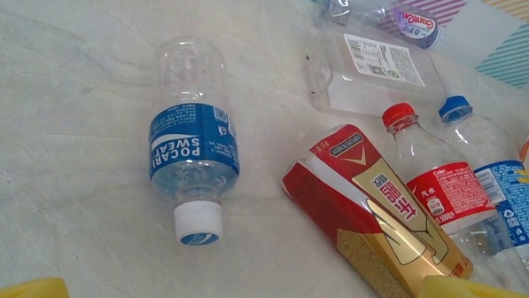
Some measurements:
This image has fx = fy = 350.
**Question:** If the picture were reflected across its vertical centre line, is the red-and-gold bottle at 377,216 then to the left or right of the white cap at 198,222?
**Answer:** left

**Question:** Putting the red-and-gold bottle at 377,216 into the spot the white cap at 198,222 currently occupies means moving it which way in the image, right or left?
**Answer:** left

